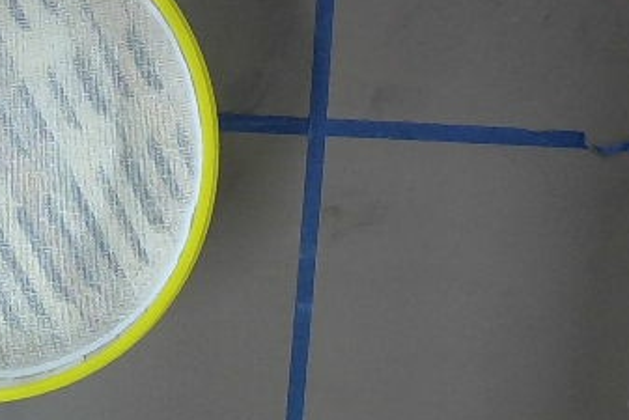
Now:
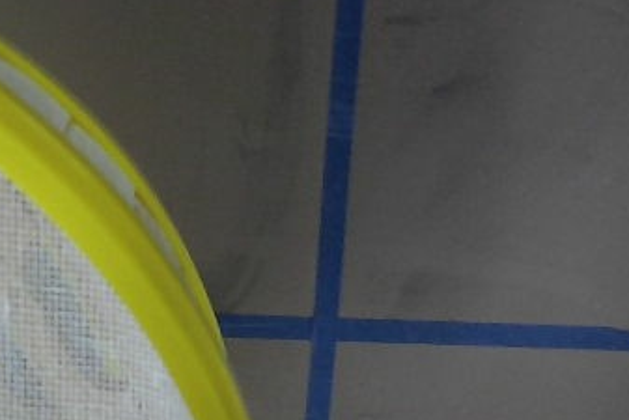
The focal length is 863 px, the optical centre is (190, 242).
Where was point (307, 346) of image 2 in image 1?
[304, 139]
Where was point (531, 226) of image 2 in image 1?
[461, 52]
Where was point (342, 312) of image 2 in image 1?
[329, 114]
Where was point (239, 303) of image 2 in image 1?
[257, 106]
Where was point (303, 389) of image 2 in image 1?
[302, 172]
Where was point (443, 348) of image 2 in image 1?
[402, 142]
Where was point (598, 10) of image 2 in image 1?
out of view
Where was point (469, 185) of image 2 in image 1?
[417, 22]
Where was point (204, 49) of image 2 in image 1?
out of view
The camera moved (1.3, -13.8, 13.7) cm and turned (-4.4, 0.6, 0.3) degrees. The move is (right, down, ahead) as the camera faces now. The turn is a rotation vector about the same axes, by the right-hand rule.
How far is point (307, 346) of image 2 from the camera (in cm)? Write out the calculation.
Same point in image 1: (304, 139)
Lens distortion: small
Without the rotation = (304, 139) rotated by (4.4, -0.6, -0.3) degrees = (295, 71)
Shift in y = 71 - 346 = -275 px
Pixels from centre = 71 - 242 = -171 px
Depth = (focal length * move down - pixels from centre * move ahead) / shift = (863 * (-13.8) - (-171) * 13.7) / (-275) = (-11909.4 - (-2342.7)) / (-275) = -9566.7 / (-275) = 34.8 cm
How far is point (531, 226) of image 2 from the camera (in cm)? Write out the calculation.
Same point in image 1: (461, 52)
Lens distortion: small
Without the rotation = (461, 52) rotated by (4.4, -0.6, -0.3) degrees = (455, -20)
Shift in y = -20 - 226 = -246 px
Pixels from centre = -20 - 242 = -262 px
Depth = (focal length * move down - pixels from centre * move ahead) / shift = (863 * (-13.8) - (-262) * 13.7) / (-246) = (-11909.4 - (-3589.4)) / (-246) = -8320 / (-246) = 33.8 cm
